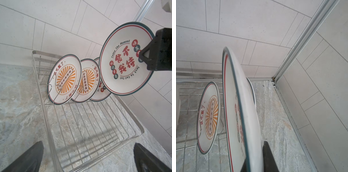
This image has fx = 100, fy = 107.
[request] How far the fingers are from the half-hidden red-character plate at 102,93 (cm)? A rough figure will do. Just the number.
[reply] 35
